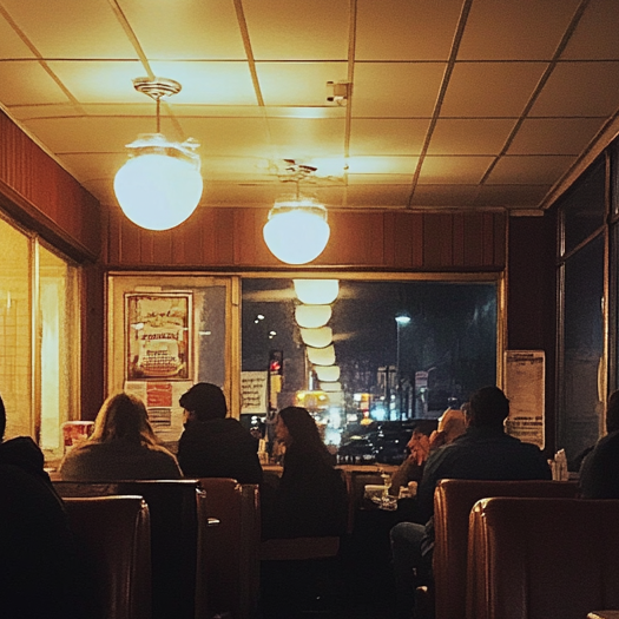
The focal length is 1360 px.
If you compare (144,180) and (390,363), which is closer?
(144,180)

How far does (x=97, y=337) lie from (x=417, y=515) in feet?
13.9

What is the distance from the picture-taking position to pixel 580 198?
376 inches

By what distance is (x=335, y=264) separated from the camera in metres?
10.5

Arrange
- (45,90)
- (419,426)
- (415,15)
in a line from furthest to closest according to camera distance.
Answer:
(419,426) → (45,90) → (415,15)

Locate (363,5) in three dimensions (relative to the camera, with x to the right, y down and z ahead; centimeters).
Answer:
(23, -128, 585)

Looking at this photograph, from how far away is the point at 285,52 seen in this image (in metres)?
6.55

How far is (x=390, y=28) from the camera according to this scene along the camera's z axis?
6159 millimetres

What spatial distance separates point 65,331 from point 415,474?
308cm

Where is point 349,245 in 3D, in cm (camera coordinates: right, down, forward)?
(31, -48, 1048)

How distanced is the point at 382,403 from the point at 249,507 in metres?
4.26

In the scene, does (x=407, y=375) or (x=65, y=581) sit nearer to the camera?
(x=65, y=581)

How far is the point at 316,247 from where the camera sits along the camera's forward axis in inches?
342

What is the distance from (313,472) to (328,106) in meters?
2.22

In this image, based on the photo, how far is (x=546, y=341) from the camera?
10250 mm

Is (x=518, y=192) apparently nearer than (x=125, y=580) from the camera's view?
No

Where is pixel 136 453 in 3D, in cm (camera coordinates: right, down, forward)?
(-76, 63, 595)

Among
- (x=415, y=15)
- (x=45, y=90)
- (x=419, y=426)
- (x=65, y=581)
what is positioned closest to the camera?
(x=65, y=581)

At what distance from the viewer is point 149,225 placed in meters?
7.07

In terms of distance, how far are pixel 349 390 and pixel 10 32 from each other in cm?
542

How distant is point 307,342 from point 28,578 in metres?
7.92

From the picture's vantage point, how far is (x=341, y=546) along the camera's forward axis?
9472 mm

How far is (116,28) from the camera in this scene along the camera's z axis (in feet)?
20.4
